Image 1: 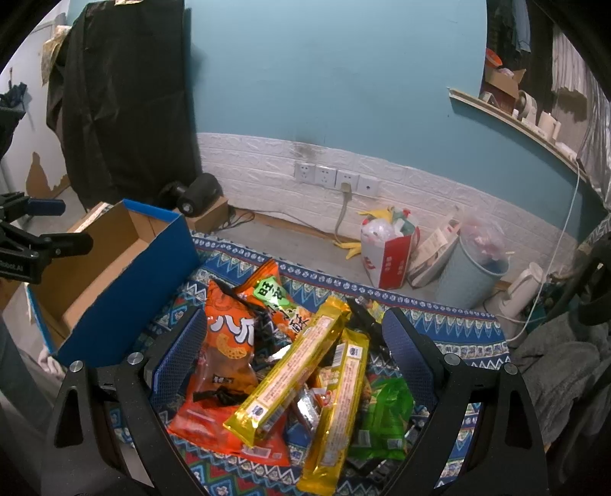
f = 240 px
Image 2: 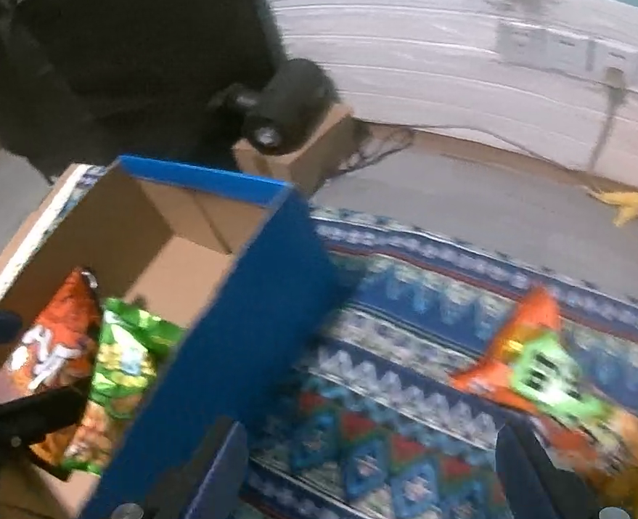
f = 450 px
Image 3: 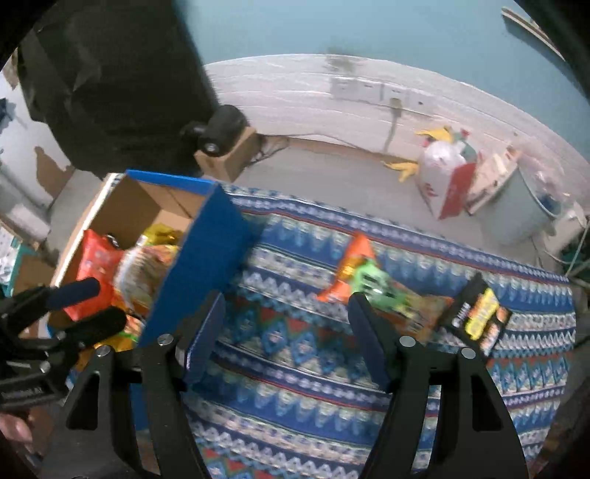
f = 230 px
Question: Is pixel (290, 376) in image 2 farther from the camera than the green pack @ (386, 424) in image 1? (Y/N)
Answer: Y.

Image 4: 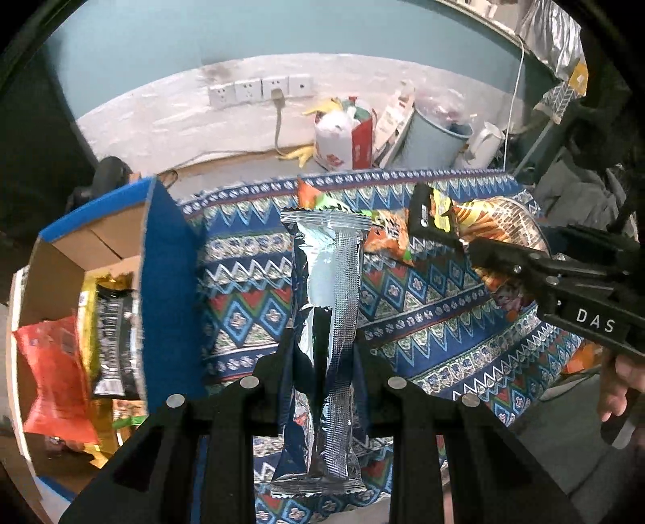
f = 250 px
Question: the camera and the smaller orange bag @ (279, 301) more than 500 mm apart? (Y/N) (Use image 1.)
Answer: N.

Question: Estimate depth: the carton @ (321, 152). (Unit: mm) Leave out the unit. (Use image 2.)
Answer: 965

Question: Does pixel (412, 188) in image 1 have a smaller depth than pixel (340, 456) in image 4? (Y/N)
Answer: N.

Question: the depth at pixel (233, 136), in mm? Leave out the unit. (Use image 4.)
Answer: 748

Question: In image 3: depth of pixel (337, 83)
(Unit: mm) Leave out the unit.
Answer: 607

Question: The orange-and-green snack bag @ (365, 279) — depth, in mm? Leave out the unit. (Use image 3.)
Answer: 212

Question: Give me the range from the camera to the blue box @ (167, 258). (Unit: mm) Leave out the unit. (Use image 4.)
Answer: 183

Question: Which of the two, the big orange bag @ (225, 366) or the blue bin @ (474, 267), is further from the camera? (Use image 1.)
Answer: blue bin

